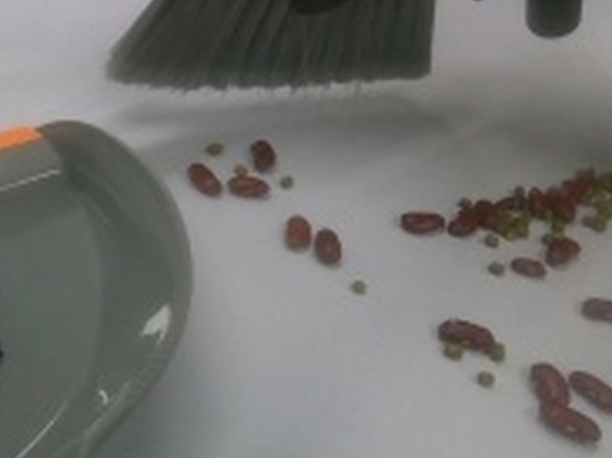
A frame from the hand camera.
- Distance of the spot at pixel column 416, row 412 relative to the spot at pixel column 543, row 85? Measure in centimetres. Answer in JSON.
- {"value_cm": 23.6}
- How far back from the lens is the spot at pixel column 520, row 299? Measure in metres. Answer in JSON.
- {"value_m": 0.245}
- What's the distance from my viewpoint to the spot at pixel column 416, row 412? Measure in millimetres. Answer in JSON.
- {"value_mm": 200}
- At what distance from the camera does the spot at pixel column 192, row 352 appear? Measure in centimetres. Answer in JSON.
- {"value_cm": 20.0}
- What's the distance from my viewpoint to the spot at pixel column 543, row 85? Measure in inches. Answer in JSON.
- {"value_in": 14.9}
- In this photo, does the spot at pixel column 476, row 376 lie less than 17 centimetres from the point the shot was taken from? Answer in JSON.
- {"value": false}
